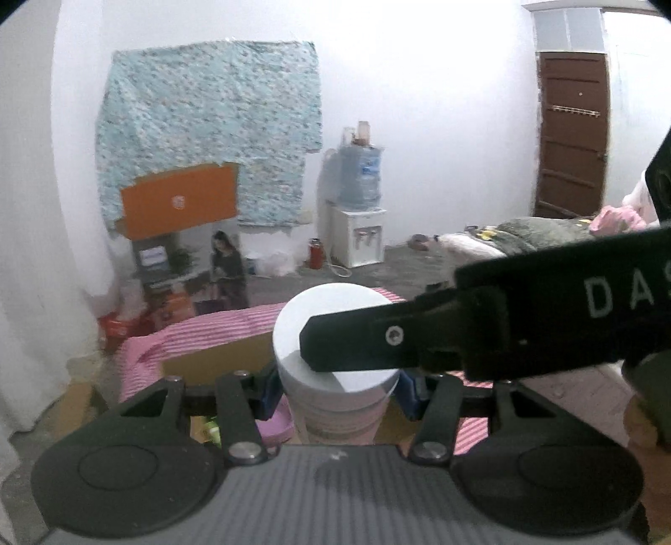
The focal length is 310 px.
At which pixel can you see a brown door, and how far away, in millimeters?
(573, 134), 2086 millimeters

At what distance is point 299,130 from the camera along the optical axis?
1746 mm

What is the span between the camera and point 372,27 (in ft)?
5.176

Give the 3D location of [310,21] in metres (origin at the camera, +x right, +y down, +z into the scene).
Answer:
(-0.186, -1.671, 1.444)

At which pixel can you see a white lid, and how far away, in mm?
(339, 382), 98 mm

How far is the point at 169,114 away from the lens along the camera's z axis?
1.407 metres

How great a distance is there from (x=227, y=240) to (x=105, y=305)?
0.845 metres

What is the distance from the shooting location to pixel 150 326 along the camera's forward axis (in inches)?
48.78

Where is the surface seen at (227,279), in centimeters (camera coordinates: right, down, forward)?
(-47.3, -2.9, 127.2)

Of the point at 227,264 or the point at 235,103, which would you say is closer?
the point at 227,264

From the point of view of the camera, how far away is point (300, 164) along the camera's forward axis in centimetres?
183.9

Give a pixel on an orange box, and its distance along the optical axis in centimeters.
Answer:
(180, 201), 103.8 centimeters

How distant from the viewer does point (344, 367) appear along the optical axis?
88 millimetres

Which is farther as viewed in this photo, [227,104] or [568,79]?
[568,79]

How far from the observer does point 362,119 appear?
184.9 cm

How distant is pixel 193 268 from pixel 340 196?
1087 mm

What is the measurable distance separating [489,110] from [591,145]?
1.064m

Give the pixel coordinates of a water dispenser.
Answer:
(361, 205)

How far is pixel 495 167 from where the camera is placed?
2393mm

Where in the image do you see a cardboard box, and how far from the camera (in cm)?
[218, 361], 39.2 cm

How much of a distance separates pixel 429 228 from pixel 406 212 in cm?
26.9
